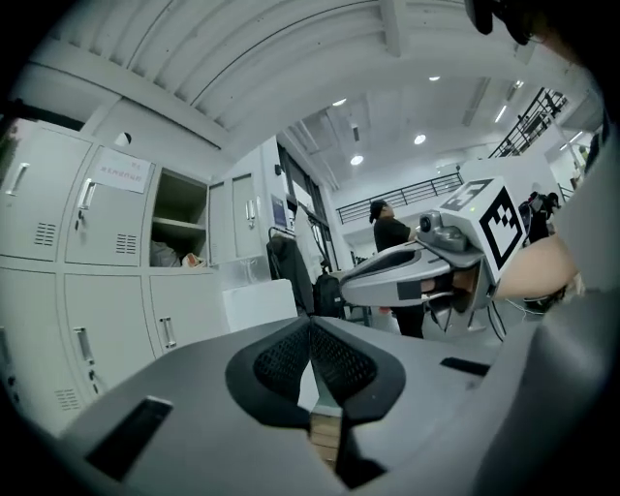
Estimate how far from the lens pixel x=238, y=142 is. Give it in centimetres.
Pixel x=238, y=142 lies at roughly 121.8 cm from the camera.
Estimate how far from the lens pixel x=348, y=276 is. Give it in centimetres.
Pixel x=348, y=276 lies at roughly 15.6 cm from the camera.
Estimate how far from the lens pixel x=334, y=230 is. Give it in centimetres.
Pixel x=334, y=230 lies at roughly 553.0 cm from the camera.
Estimate how far from the lens pixel x=206, y=234 is. Give it in centimetres.
Pixel x=206, y=234 lies at roughly 57.6 cm from the camera.
Estimate how far from the lens pixel x=230, y=271 is. Give it in centimetres.
Pixel x=230, y=271 lies at roughly 66.0 cm from the camera.
